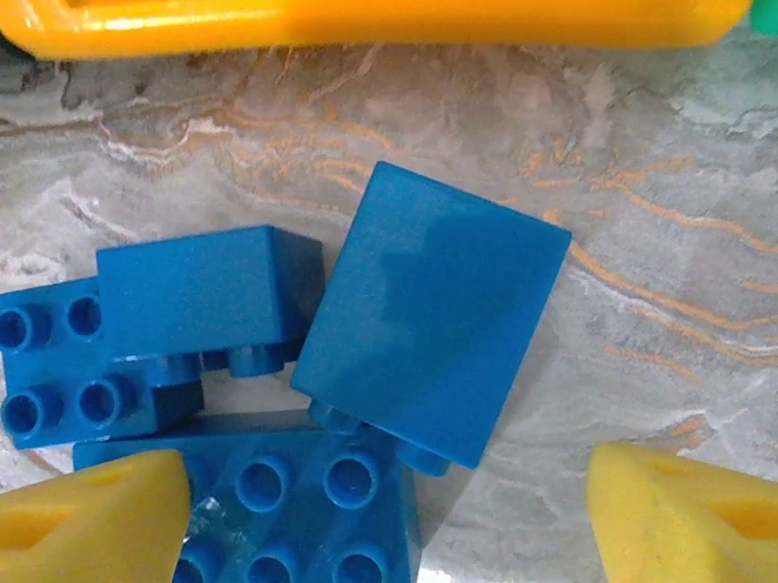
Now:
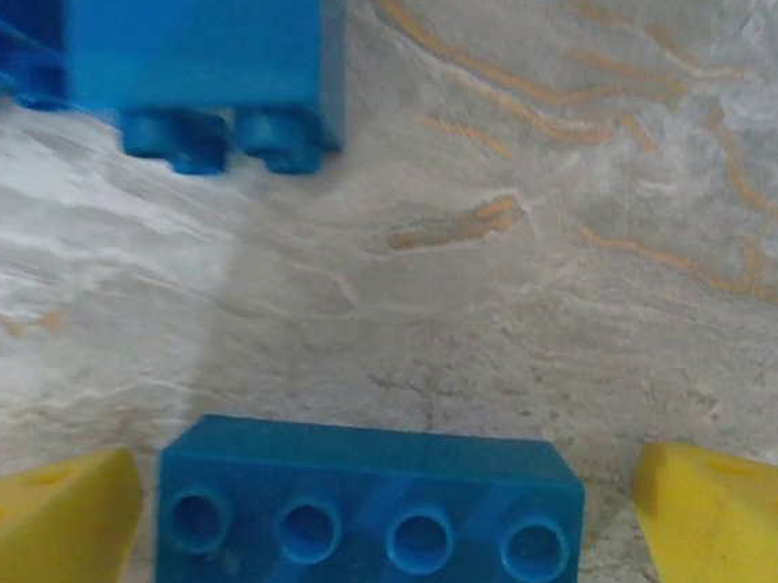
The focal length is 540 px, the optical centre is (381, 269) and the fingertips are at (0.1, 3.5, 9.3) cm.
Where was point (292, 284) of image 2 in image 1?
[501, 499]
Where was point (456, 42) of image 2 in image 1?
[637, 278]
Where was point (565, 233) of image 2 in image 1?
[757, 449]
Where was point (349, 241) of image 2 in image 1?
[549, 459]
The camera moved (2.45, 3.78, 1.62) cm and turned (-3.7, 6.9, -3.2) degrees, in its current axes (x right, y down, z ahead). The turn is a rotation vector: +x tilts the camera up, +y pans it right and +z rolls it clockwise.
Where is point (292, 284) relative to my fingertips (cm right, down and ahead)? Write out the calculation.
Same point in image 1: (501, 499)
Lens distortion: small
Corrected for the turn = (501, 499) rotated by (3.7, -6.9, 3.2) degrees = (421, 459)
Disparity in y = 459 - 284 = 175 px
Pixels from centre = 459 - 269 = 190 px
Depth = (focal length * move down - pixels from centre * move ahead) / disparity = (540 * 3.78 - 190 * 1.62) / 175 = (2041.2 - 307.8) / 175 = 1733.4 / 175 = 9.9 cm
Right of the camera = (x - centre x) * depth / focal length = (292 - 381) * 9.9 / 540 = -1.6 cm
Down from the camera = (y - centre y) * depth / focal length = (284 - 269) * 9.9 / 540 = 0.3 cm
From the fingertips = (right, down, depth) - fingertips = (-1.6, 0.3, 9.9) - (0.1, 3.5, 9.3) = (-1.7, -3.2, 0.6) cm
Between the fingers? no
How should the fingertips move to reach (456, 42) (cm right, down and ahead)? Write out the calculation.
Same point in image 1: (637, 278)
Lens distortion: small
Corrected for the turn = (637, 278) rotated by (3.7, -6.9, 3.2) degrees = (561, 255)
Disparity in y = 255 - 42 = 213 px
Pixels from centre = 255 - 269 = -14 px
Depth = (focal length * move down - pixels from centre * move ahead) / disparity = (540 * 3.78 - (-14) * 1.62) / 213 = (2041.2 - (-22.68)) / 213 = 2063.88 / 213 = 9.7 cm
Right of the camera = (x - centre x) * depth / focal length = (456 - 381) * 9.7 / 540 = 1.3 cm
Down from the camera = (y - centre y) * depth / focal length = (42 - 269) * 9.7 / 540 = -4.1 cm
From the fingertips = (right, down, depth) - fingertips = (1.3, -4.1, 9.7) - (0.1, 3.5, 9.3) = (1.2, -7.6, 0.4) cm
Between the fingers? no
